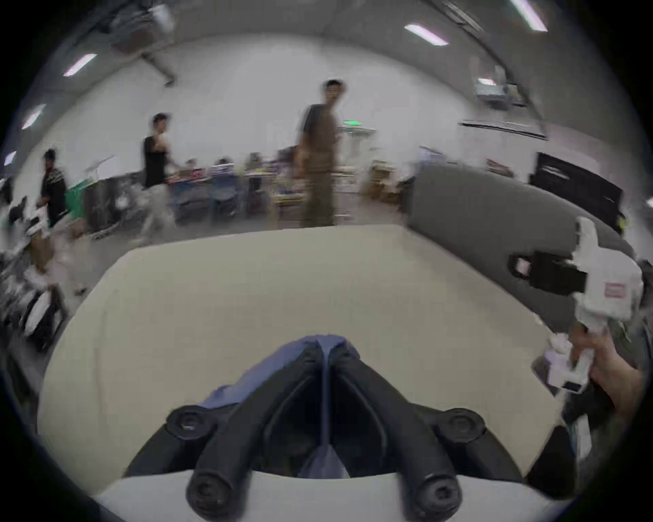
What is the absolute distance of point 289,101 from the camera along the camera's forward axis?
426.6cm

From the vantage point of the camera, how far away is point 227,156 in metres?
4.484

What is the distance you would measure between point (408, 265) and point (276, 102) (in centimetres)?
593.3

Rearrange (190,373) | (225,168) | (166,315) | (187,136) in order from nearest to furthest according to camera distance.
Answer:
(190,373)
(166,315)
(225,168)
(187,136)

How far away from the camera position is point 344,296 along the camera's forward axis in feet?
2.096

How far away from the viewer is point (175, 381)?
0.995 feet

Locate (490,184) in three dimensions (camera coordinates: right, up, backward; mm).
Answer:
(819, 389, -688)

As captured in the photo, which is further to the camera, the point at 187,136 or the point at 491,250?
the point at 187,136

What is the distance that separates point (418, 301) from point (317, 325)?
36.3 cm

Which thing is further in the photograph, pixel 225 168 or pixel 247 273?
pixel 225 168

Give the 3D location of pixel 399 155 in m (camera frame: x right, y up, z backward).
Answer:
(2.672, 3.924, -6.153)

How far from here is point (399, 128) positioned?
558.2 centimetres

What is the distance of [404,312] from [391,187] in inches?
204.97

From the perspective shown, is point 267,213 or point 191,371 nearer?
point 191,371

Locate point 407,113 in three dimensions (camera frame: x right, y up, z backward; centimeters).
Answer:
(293.4, 543.3, -533.1)

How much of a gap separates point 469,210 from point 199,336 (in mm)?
1303

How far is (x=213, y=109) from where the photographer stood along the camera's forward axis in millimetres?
3672

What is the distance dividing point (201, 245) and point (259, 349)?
32.02 inches

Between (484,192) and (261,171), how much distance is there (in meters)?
3.534

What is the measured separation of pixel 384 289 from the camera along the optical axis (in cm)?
68.6

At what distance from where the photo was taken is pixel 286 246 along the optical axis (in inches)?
38.27

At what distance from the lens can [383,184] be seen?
516.7 cm

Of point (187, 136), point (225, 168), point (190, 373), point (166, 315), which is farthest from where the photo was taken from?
point (187, 136)
